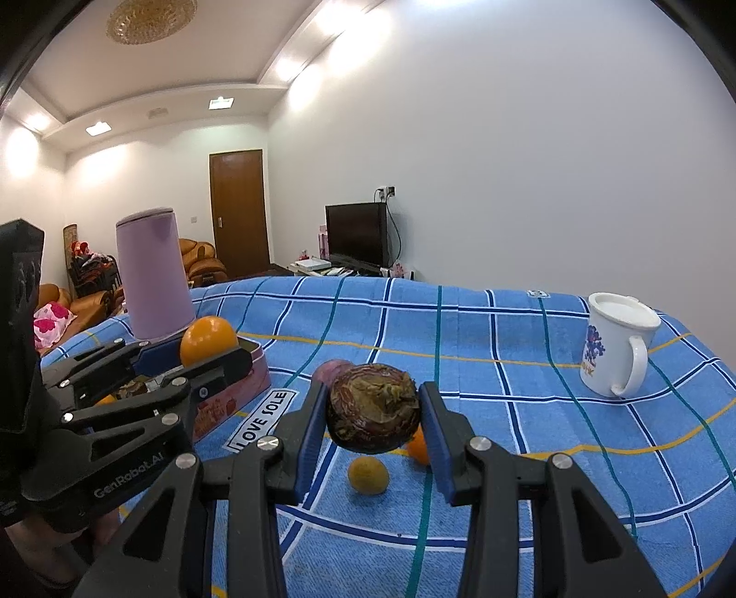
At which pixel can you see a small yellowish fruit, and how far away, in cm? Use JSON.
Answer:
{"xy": [368, 475], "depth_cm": 16.6}

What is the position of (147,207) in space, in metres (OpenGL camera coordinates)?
(-3.343, 1.629, -2.988)

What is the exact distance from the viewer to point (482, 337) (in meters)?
0.355

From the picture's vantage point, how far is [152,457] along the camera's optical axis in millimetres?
67

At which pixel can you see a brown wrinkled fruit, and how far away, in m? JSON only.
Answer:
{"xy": [374, 406], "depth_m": 0.105}

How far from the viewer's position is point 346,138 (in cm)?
207.6

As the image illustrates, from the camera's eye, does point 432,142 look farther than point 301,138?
No

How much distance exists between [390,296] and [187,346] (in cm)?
31.4

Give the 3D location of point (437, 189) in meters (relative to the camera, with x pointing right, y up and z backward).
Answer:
(0.388, 0.742, -1.502)

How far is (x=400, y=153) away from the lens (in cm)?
164.3

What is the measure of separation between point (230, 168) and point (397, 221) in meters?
3.412

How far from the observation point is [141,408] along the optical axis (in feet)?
0.270

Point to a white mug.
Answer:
(617,343)

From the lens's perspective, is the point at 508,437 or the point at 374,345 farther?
the point at 374,345

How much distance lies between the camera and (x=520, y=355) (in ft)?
1.080

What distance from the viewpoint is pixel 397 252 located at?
1912 millimetres

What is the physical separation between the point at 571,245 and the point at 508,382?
1062 mm

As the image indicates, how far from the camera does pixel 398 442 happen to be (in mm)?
104

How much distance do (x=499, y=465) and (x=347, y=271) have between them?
2096 mm

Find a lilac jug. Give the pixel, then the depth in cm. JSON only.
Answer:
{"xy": [153, 275], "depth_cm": 36.5}

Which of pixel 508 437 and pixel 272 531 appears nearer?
pixel 272 531
